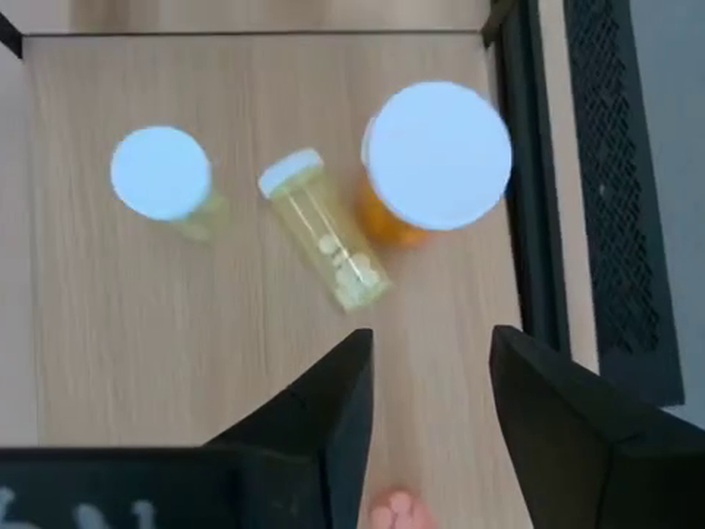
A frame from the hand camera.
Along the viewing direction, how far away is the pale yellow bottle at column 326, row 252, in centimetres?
20.3 cm.

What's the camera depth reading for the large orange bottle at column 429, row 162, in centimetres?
14.3 cm.

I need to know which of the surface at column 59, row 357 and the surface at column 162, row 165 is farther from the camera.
The surface at column 59, row 357.

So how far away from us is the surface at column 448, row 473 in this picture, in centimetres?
19.5 cm.

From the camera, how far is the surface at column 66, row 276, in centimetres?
19.4 cm.

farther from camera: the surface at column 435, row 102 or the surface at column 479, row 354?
The surface at column 479, row 354.

